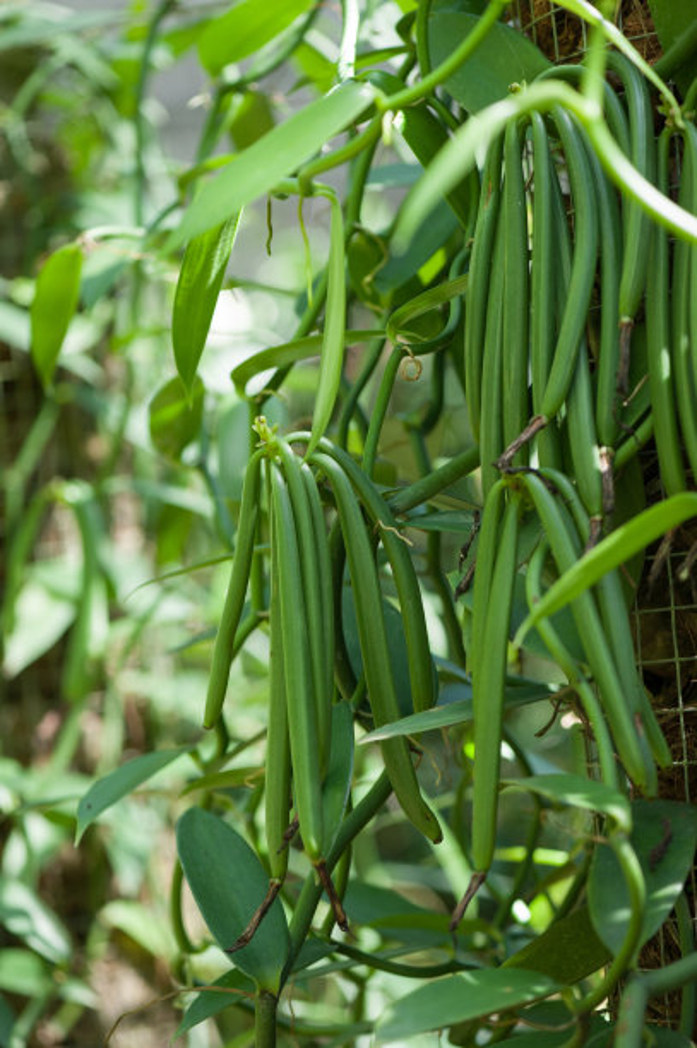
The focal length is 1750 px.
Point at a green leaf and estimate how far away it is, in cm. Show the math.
Location: (273, 158)
Edge pixels: (166, 245), (367, 84)
Size in the image = √((367 - 166)² + (245 - 84)²) = 258 px
Actual size ≈ 9.7 cm
Distance from the camera = focal length × actual size / size in the image = 1750 × 9.7 / 258 = 65.8 cm
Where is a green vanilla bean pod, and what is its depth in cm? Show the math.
Location: (298, 672)
Edge pixels: (274, 463), (315, 863)
Size in the image = √((315 - 274)² + (863 - 463)²) = 402 px
Actual size ≈ 16.6 cm
Distance from the camera = focal length × actual size / size in the image = 1750 × 16.6 / 402 = 72.3 cm
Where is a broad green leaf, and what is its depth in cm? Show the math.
Location: (333, 331)
Edge pixels: (309, 454), (336, 197)
Size in the image = √((336 - 309)² + (454 - 197)²) = 258 px
Actual size ≈ 10.7 cm
Distance from the camera = focal length × actual size / size in the image = 1750 × 10.7 / 258 = 72.6 cm
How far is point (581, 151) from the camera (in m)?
0.74
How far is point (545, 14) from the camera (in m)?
0.86
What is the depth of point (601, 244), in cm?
74.0
